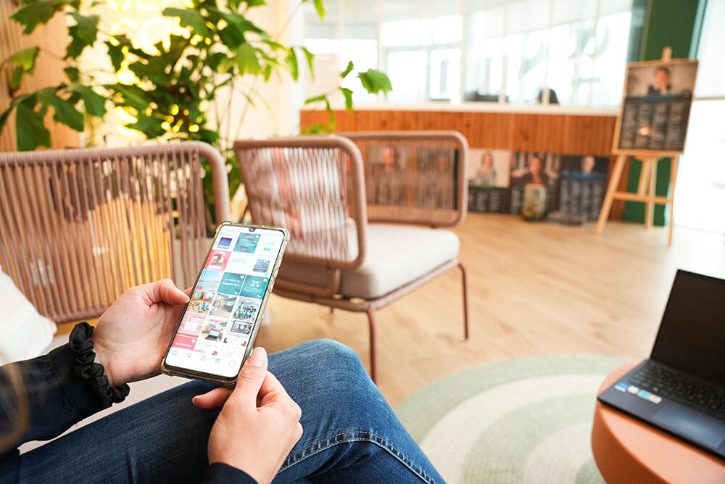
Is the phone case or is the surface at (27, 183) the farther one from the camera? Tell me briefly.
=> The surface at (27, 183) sits farther back.
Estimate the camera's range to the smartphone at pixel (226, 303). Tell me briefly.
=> Maybe 24.0 inches.
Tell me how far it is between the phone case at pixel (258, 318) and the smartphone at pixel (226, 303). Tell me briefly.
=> Close to 1.4 inches.
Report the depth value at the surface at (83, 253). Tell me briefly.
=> That's 33.6 inches.
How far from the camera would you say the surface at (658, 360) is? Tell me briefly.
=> Its depth is about 34.9 inches.
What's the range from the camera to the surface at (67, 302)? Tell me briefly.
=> About 33.6 inches from the camera.
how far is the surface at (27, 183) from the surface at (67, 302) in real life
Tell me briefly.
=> It comes to 6.3 inches.
